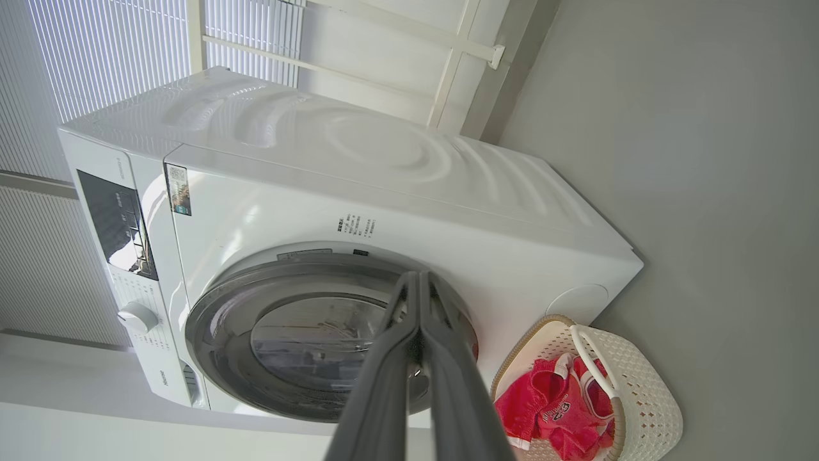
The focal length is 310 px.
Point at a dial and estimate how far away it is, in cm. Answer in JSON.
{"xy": [137, 317], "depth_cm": 50.9}
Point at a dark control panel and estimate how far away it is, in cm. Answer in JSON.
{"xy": [119, 225], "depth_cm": 42.4}
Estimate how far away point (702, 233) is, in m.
0.447
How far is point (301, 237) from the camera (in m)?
0.446
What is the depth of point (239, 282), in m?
0.424
